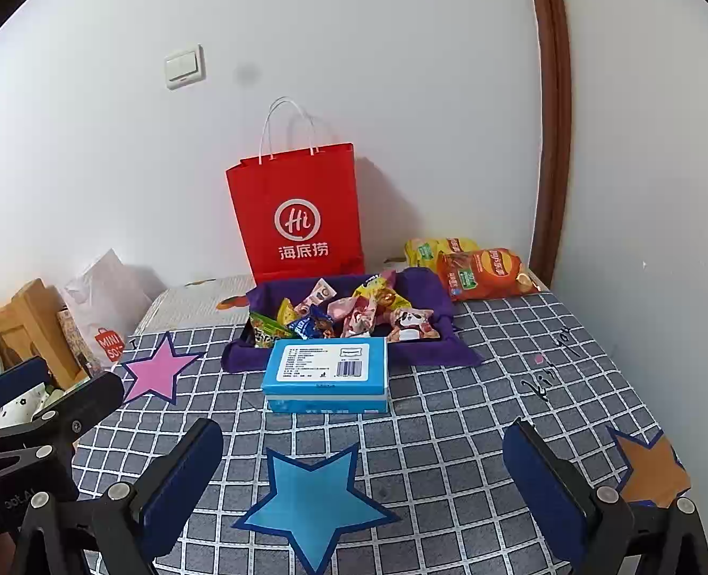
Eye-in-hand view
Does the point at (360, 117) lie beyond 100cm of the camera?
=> No.
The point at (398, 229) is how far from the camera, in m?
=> 0.749
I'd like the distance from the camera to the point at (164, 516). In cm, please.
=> 6.0
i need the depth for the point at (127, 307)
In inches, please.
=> 25.8
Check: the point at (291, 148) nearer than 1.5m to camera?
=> Yes.
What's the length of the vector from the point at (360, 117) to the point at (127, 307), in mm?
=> 675
